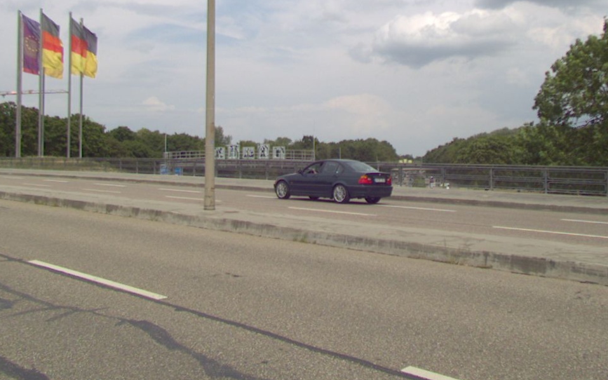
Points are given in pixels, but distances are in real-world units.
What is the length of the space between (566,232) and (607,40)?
1511 cm

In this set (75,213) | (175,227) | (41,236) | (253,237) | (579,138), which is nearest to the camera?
(253,237)

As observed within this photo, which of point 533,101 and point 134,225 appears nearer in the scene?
point 134,225

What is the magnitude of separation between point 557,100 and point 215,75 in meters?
17.5

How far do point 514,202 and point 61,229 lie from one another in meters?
14.5

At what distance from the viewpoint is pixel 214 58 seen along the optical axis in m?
12.5

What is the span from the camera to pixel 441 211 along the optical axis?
18.5m

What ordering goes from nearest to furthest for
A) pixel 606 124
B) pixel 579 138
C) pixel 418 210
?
pixel 418 210 < pixel 606 124 < pixel 579 138

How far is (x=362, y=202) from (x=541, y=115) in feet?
37.2

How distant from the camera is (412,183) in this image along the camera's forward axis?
18.9 meters

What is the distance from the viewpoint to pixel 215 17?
12.4 m

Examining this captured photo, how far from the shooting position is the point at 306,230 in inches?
386

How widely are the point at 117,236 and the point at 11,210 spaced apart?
6.36 m

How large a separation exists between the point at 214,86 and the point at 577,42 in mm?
19357

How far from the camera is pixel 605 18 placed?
23.3 metres

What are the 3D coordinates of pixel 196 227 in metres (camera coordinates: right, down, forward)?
(-1.96, 0.66, 11.68)

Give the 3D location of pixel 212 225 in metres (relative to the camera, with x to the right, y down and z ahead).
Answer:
(-1.63, 0.61, 11.40)

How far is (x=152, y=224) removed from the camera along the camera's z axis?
1247 centimetres

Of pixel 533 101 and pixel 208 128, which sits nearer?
pixel 208 128

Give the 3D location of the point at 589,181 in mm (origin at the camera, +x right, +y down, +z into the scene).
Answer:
(11264, -353, 25057)

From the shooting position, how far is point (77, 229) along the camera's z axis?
1202 centimetres

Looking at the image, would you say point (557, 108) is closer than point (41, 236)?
No

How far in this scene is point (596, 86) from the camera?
2360 centimetres
